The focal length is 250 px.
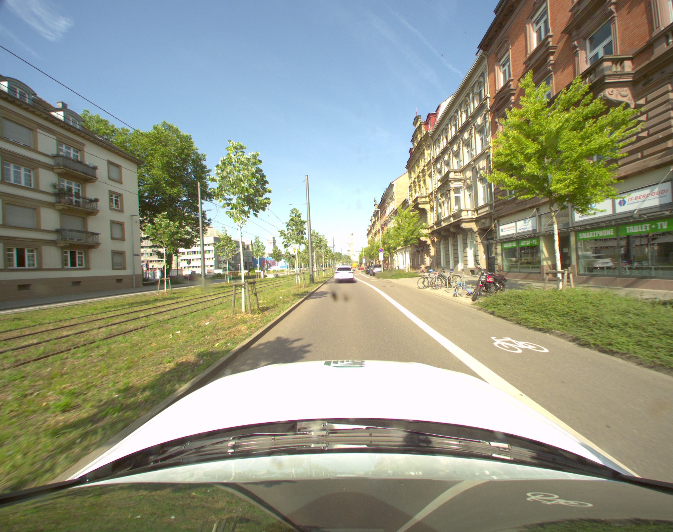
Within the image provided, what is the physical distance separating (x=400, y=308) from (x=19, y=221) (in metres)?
29.2

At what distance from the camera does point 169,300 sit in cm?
1541

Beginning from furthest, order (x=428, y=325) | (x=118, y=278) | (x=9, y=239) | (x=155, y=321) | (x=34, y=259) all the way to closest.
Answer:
(x=118, y=278)
(x=34, y=259)
(x=9, y=239)
(x=155, y=321)
(x=428, y=325)

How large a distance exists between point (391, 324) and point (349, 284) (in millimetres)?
14480

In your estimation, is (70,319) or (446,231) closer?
(70,319)

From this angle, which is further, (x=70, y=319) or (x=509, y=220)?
(x=509, y=220)

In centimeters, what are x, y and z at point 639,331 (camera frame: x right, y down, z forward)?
(492, 109, 415)

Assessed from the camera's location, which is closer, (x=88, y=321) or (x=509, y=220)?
(x=88, y=321)

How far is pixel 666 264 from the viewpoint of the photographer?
930 cm

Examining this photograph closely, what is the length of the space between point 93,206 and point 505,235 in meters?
36.6

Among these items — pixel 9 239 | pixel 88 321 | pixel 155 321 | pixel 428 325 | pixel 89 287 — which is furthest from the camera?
pixel 89 287

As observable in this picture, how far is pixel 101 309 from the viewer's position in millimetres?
11616

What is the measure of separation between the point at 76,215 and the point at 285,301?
86.5ft

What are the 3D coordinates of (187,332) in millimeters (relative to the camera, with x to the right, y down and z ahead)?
(-3869, 1691, 6342)

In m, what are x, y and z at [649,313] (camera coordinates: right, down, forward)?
(5.25, 0.83, 4.29)

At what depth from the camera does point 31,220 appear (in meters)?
20.1

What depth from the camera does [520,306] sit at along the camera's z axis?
665 cm

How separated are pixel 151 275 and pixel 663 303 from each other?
95.4 m

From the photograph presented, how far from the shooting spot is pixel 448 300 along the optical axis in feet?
34.0

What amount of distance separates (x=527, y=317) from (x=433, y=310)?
8.58 feet

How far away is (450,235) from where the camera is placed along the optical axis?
83.0 ft

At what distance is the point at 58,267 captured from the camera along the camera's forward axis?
21.6 metres

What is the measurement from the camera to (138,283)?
29.6 metres
